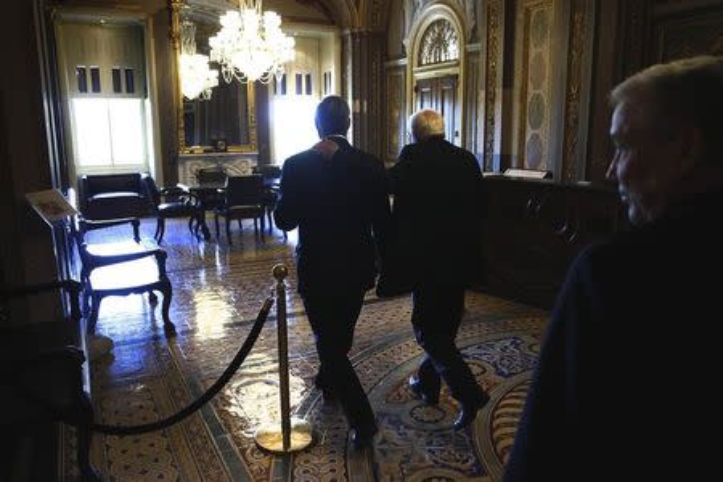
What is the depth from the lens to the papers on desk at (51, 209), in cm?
320.9
